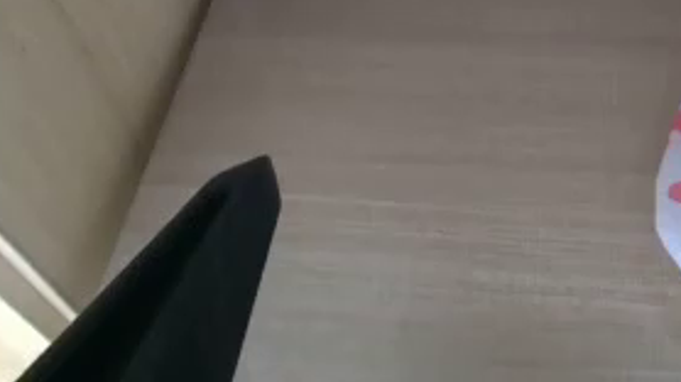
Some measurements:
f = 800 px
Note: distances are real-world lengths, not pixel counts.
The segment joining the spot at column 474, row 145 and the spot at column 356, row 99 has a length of 0.085 m.
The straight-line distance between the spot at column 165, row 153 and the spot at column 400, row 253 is 0.164 m.
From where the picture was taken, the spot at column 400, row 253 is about 0.463 m away.
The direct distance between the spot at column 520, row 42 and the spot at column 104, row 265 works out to 0.298 m.
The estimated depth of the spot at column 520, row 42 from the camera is 0.546 m.
